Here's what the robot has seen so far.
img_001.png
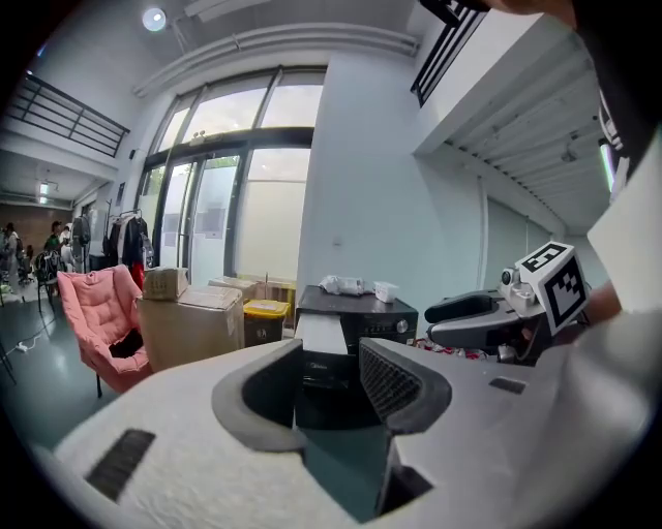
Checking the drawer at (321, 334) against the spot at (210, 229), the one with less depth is the drawer at (321, 334).
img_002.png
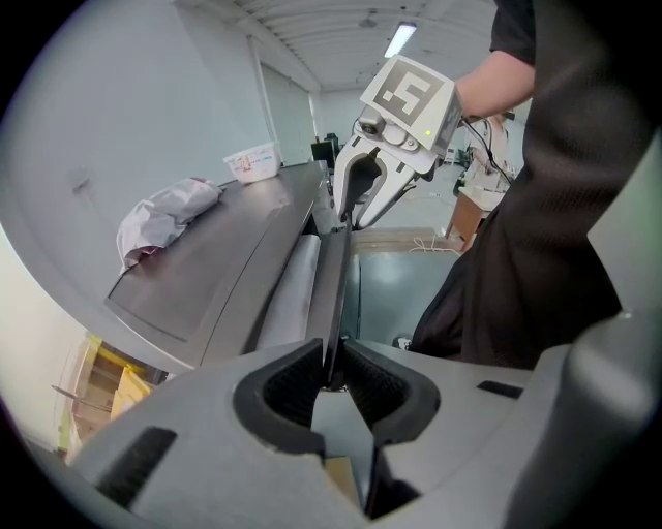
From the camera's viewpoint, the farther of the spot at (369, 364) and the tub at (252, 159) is the tub at (252, 159).
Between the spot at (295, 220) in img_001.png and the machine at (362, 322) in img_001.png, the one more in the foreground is the machine at (362, 322) in img_001.png.
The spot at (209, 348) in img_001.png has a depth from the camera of 0.57 metres.
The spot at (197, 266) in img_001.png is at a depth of 1.84 metres.
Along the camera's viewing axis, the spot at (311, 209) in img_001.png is 1.54 metres out.
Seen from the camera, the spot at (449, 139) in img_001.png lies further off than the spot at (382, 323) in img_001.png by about 0.70 metres.
